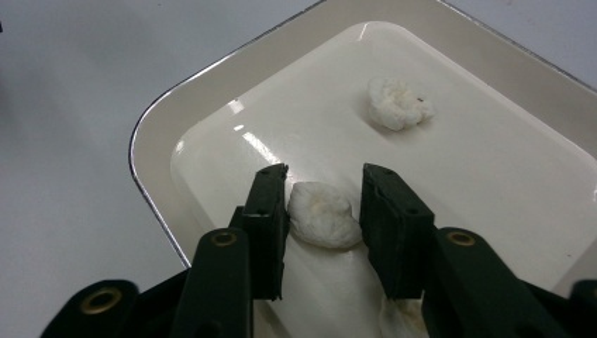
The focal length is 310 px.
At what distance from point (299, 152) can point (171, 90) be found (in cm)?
5.7

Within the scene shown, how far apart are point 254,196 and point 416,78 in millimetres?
102

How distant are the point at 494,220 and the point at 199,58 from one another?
5.93 inches

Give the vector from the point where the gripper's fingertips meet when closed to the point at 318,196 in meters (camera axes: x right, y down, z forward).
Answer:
(-0.001, 0.003, -0.005)

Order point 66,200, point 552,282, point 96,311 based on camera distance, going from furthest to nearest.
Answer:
1. point 66,200
2. point 552,282
3. point 96,311

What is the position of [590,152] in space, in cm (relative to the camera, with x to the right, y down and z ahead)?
(11.2, -0.6, 11.6)

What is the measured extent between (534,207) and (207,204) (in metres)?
0.12

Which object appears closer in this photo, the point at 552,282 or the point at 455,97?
the point at 552,282

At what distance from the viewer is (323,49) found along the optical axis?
0.15m

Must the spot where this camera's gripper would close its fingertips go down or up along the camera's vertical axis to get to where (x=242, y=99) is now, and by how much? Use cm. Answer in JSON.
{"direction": "up", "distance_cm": 3.8}

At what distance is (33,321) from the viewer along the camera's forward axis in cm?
10.4

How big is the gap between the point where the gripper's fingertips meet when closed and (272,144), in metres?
0.03

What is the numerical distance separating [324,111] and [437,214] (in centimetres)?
6.2

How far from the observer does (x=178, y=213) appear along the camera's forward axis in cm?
11.2

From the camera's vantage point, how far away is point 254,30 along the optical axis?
0.16 m

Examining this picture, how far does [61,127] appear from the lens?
0.464 ft

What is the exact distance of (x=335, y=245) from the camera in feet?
0.33

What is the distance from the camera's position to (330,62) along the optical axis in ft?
0.48

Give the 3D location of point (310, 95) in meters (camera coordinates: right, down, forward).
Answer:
(0.006, -0.033, 0.139)

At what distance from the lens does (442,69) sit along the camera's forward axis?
0.14 meters

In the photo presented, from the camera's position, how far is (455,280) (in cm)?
5.5

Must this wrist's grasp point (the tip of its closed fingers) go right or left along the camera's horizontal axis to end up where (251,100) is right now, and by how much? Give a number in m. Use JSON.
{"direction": "left", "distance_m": 0.030}

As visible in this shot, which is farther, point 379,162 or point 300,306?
point 379,162

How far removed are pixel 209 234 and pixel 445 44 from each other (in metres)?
0.14

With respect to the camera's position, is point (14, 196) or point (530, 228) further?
point (14, 196)

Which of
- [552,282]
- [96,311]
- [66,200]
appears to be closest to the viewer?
[96,311]

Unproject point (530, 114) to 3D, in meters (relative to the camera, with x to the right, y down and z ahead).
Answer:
(0.097, -0.023, 0.127)
